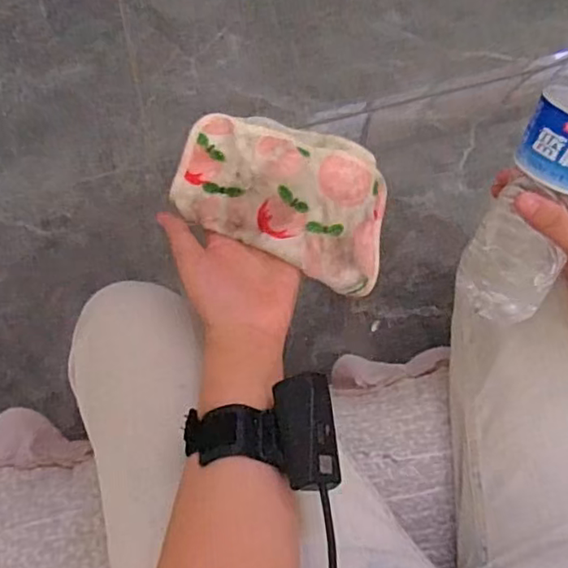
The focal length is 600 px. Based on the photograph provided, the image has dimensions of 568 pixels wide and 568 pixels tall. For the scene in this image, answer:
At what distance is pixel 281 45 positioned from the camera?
100.3 cm

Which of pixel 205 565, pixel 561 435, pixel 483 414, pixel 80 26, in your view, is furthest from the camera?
pixel 80 26

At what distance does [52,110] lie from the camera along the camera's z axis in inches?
40.22

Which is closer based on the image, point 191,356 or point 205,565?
point 205,565

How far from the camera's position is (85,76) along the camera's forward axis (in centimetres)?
102.5

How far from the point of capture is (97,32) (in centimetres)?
102.9

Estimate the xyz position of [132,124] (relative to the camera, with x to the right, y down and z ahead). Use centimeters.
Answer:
(-25.2, -26.5, 100.9)

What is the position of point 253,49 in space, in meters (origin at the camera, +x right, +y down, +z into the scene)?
(-0.051, -0.389, 1.001)

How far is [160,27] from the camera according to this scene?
3.335ft

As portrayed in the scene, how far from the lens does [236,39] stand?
100.4 cm

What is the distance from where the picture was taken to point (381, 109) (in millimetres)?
991

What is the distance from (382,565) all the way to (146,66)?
0.874 metres

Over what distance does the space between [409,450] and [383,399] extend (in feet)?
0.179

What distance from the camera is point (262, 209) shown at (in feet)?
1.613

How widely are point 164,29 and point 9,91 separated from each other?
0.279 m

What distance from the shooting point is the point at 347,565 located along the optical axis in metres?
0.397

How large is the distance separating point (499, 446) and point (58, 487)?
36.6 cm

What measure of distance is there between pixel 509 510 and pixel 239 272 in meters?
0.258

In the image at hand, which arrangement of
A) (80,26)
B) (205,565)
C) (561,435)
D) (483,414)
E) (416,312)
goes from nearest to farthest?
1. (205,565)
2. (561,435)
3. (483,414)
4. (416,312)
5. (80,26)

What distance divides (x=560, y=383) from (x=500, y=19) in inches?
30.28

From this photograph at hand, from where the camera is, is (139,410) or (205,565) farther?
(139,410)

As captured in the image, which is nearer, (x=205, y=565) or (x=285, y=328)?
(x=205, y=565)

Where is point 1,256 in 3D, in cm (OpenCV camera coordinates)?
(-45.5, -4.5, 98.6)
